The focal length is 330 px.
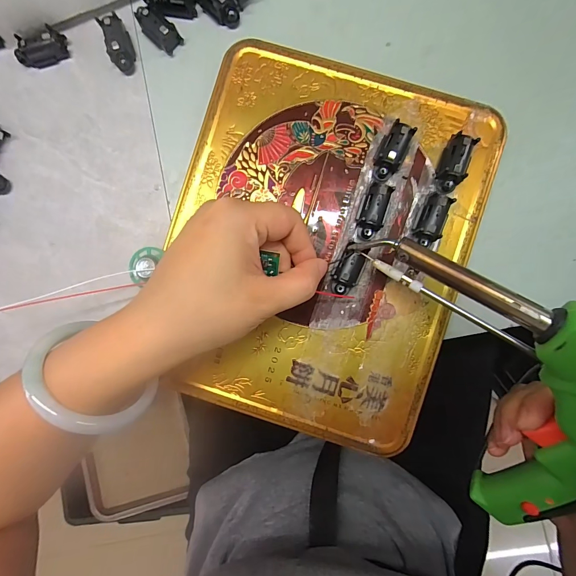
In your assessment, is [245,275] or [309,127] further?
[309,127]

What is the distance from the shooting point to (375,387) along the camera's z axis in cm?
21.2

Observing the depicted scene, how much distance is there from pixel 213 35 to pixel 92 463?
0.885 metres

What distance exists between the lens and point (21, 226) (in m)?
0.236

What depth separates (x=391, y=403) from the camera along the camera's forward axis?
0.211m

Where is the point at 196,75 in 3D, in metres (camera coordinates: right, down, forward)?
(-0.066, -0.152, 0.235)

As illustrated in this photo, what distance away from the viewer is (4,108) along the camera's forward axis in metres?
0.240

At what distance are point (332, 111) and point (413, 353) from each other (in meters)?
0.167

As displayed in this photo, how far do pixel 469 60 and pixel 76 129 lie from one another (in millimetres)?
416

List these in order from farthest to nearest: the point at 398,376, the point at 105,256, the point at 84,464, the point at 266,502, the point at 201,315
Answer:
the point at 84,464
the point at 266,502
the point at 105,256
the point at 398,376
the point at 201,315

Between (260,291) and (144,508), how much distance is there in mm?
856

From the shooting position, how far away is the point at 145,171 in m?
0.233

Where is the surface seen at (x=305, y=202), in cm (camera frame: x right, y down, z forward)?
(1.2, -5.6, 21.5)

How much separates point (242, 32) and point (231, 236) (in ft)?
0.586

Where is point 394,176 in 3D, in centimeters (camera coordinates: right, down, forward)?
(6.9, -7.3, 21.3)

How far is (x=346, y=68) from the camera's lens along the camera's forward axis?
21.4cm

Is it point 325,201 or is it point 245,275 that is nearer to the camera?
point 245,275

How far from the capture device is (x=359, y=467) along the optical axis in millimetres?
342

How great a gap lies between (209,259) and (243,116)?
12.1cm

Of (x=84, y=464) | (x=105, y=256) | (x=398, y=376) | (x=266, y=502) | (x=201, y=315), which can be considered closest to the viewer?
(x=201, y=315)

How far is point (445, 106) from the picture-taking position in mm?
213

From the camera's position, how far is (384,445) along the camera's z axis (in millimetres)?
212

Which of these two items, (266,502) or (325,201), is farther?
(266,502)
